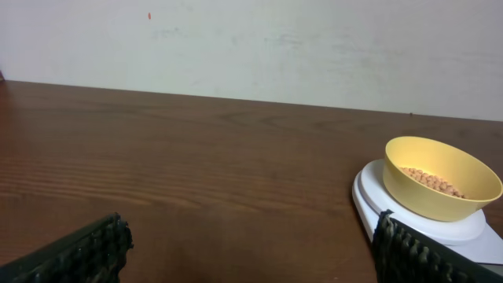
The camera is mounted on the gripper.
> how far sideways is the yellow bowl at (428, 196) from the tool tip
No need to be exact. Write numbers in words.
right by eighteen centimetres
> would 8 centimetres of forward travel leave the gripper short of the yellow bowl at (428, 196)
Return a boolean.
true
